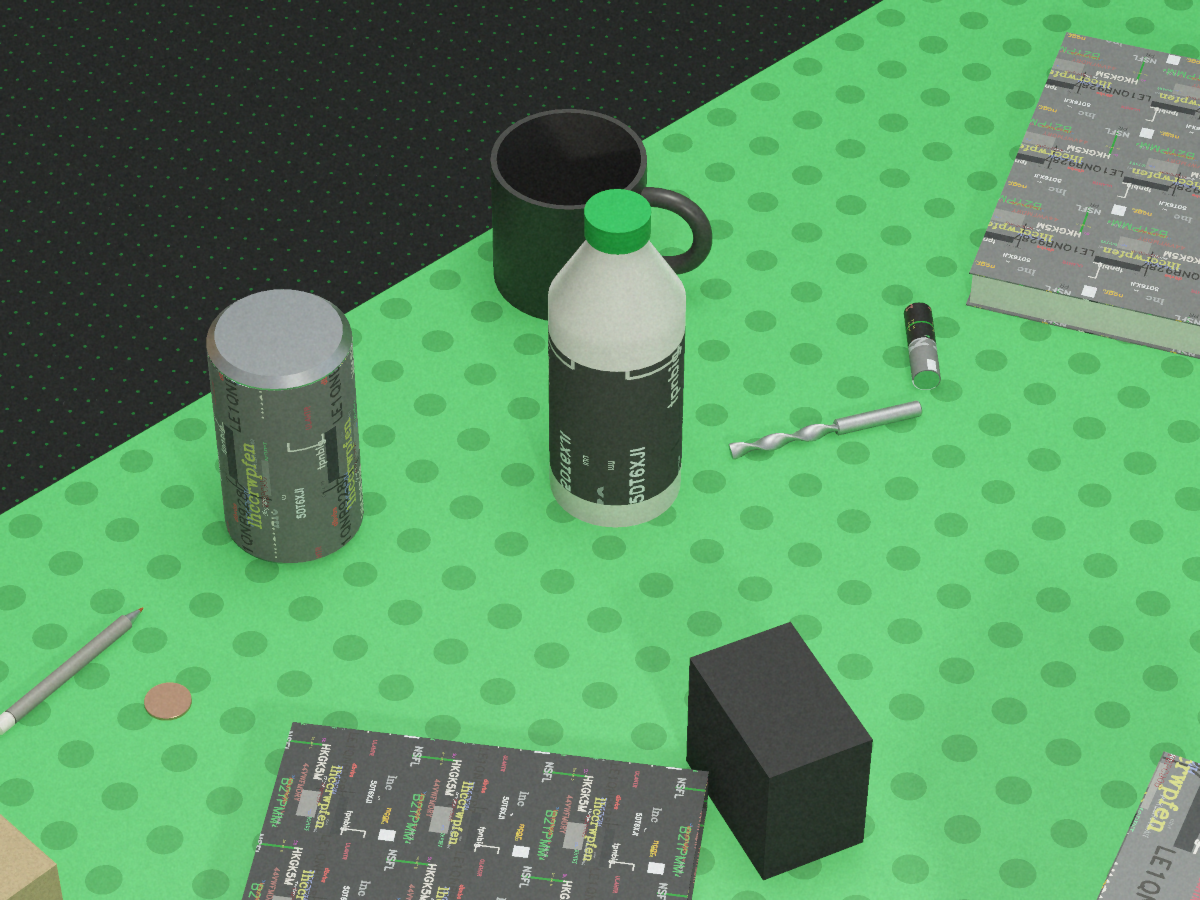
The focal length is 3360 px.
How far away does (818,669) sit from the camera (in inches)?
56.92

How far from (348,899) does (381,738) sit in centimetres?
8.9

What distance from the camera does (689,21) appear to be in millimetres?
3220

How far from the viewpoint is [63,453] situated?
9.185 ft

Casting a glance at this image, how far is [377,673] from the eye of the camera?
153.5cm

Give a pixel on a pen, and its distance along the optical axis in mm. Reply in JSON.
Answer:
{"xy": [67, 670], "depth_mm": 1527}

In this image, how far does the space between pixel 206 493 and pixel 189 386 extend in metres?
1.253

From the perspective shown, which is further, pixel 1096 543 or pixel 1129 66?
pixel 1129 66

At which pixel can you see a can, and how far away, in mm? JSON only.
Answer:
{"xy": [286, 425], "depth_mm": 1514}

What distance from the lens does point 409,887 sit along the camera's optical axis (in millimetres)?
1417

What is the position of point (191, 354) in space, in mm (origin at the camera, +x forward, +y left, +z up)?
(2886, 351, 82)

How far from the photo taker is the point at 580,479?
1.585m

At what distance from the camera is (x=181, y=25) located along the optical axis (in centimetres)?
321.3

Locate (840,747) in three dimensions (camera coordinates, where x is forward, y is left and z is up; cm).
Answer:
(141.5, -10.1, -12.5)

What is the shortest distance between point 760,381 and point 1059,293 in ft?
0.518

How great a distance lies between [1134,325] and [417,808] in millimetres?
475

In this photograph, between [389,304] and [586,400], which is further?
[389,304]

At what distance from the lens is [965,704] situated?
152.3 centimetres

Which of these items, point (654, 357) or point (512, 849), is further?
point (654, 357)
